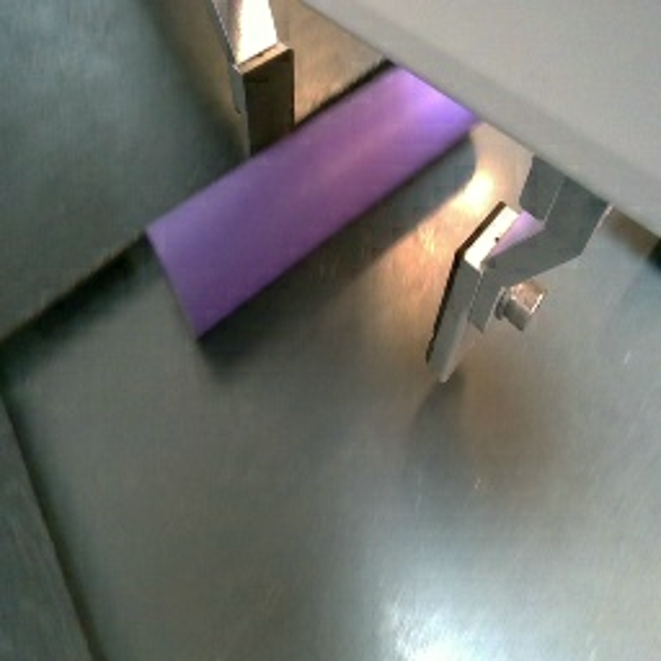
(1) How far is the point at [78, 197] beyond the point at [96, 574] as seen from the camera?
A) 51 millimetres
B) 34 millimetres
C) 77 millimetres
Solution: B
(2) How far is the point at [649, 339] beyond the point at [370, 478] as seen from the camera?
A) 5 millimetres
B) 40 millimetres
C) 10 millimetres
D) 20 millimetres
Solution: D
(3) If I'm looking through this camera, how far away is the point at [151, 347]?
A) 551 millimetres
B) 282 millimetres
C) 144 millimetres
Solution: C
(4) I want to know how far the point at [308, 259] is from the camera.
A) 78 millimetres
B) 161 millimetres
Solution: B
